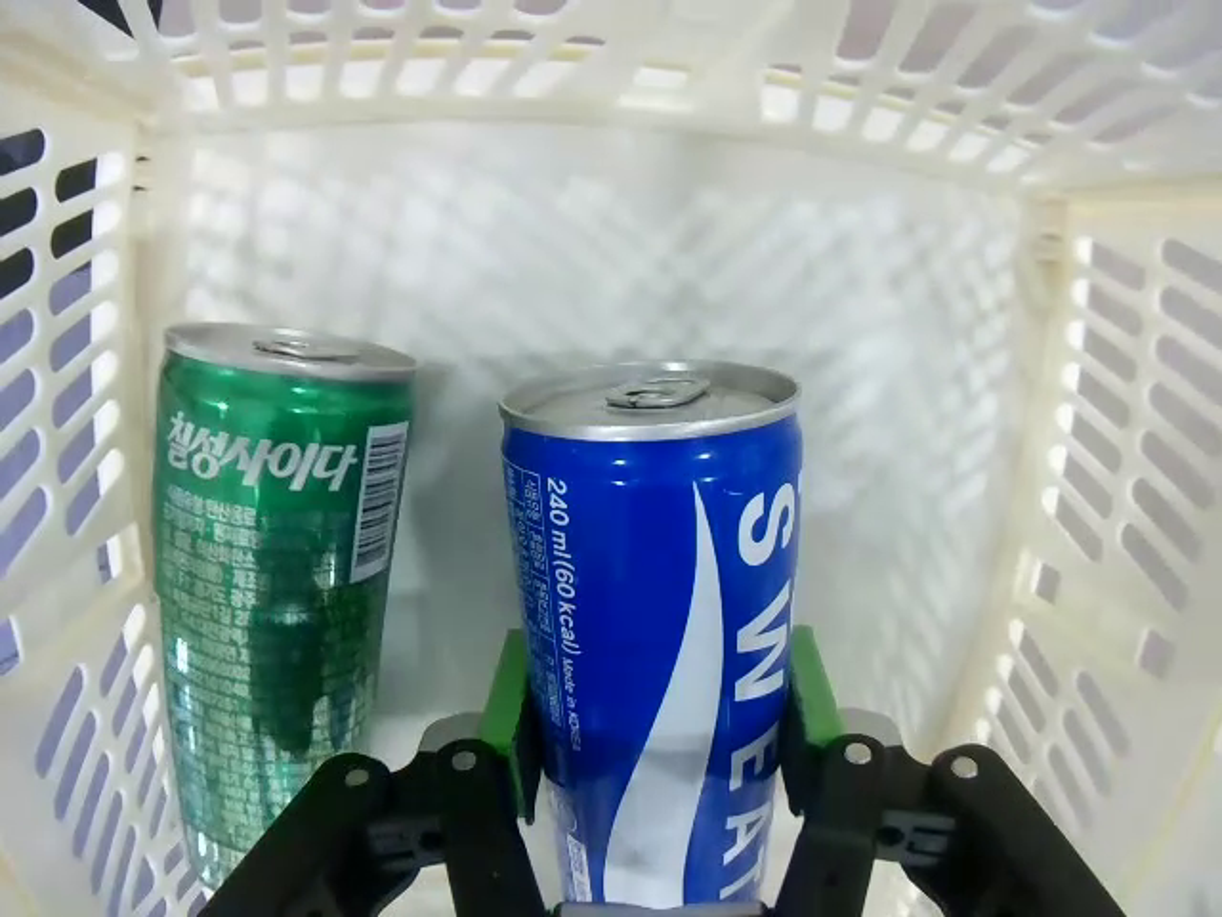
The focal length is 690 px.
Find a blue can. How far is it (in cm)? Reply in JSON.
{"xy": [659, 575], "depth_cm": 9.8}
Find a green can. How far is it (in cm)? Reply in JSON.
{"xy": [277, 575], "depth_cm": 11.2}
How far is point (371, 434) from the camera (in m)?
0.115
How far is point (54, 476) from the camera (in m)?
0.105
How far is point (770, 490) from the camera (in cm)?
10.0
